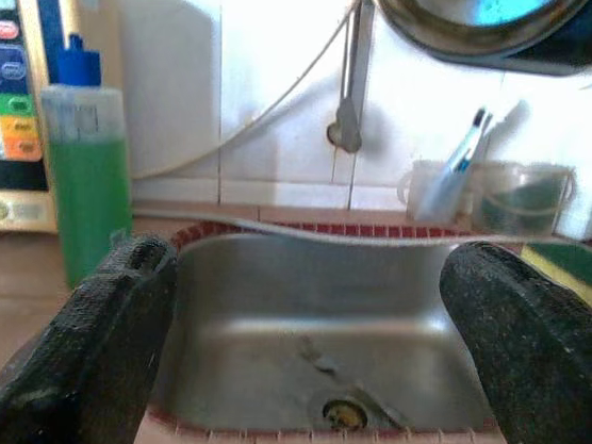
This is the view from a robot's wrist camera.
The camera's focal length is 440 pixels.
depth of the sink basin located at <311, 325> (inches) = 23.1
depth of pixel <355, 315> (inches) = 23.5
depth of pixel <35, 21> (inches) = 13.7
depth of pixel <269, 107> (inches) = 21.8
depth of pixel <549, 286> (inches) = 3.1
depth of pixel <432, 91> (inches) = 22.9
